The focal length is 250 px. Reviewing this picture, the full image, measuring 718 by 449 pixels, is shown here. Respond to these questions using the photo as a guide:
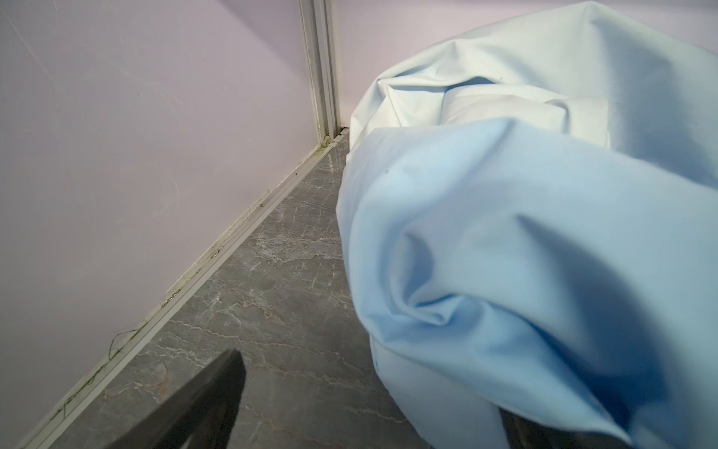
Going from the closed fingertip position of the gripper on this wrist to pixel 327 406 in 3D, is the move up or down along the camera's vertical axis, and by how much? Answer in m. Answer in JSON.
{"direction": "down", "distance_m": 0.062}

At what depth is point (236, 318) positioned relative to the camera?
21.1 centimetres

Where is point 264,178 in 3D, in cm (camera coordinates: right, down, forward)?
(-14.8, -6.0, 37.9)

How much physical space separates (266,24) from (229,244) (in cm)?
26.8

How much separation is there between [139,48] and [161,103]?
4.0 centimetres

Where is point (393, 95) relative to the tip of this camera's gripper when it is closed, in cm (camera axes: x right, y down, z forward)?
(1.9, -12.2, 5.9)

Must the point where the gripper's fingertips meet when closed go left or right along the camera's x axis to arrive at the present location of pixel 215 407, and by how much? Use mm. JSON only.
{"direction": "left", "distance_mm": 39}

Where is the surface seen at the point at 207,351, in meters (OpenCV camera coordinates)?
(-0.120, 0.093, 0.193)

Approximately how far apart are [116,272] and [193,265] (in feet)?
0.241

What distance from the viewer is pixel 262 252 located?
260mm

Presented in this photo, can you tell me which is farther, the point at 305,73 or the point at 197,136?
the point at 305,73

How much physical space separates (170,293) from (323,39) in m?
0.391

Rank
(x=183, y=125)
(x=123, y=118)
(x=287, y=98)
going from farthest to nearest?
(x=287, y=98) > (x=183, y=125) > (x=123, y=118)

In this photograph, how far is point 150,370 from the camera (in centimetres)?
18.5

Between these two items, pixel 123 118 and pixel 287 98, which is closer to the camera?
pixel 123 118

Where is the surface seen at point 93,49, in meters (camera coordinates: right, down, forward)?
(-0.200, -0.118, 0.186)

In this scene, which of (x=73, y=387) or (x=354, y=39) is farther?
(x=354, y=39)

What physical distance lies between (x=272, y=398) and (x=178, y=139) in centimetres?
24.3

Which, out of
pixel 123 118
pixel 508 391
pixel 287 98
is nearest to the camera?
pixel 508 391

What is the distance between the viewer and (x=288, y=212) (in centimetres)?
30.1

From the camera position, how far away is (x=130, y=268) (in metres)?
0.241

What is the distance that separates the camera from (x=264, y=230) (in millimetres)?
281

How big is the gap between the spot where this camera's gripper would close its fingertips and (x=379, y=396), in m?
0.094

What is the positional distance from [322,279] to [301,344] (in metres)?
0.057

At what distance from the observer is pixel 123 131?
0.698ft

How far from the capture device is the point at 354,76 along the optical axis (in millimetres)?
430

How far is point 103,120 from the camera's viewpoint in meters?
0.199
